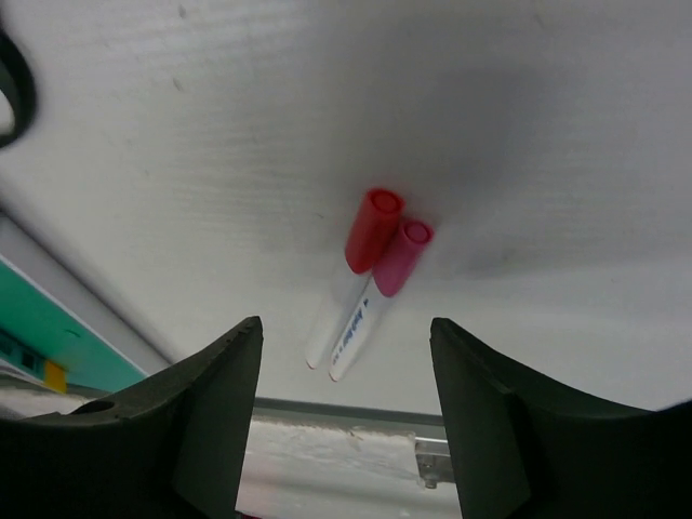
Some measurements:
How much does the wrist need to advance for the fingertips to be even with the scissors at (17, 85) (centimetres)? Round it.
~3 centimetres.

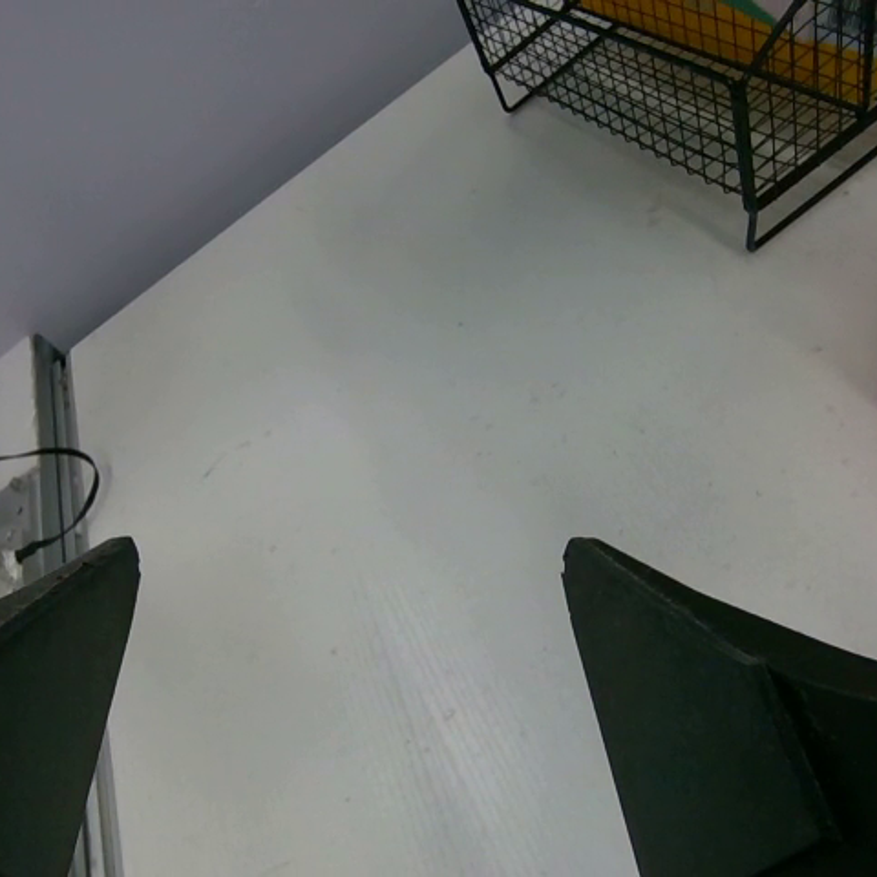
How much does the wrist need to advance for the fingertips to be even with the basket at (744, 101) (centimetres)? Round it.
~25 centimetres.

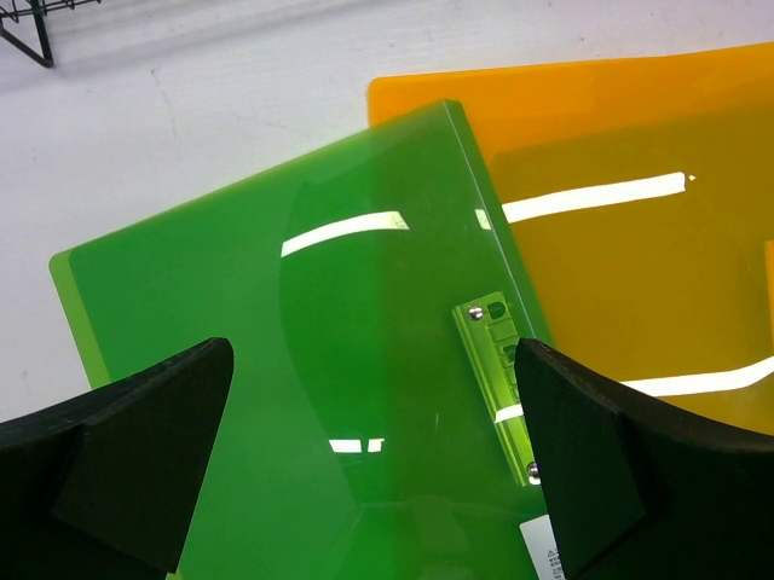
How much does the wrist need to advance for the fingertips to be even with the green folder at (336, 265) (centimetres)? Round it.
~9 centimetres.

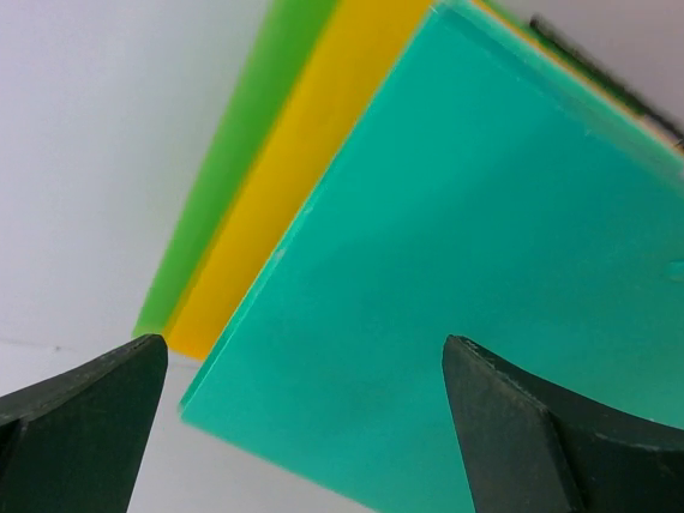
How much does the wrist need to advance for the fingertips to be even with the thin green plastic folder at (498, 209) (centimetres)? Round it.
~3 centimetres.

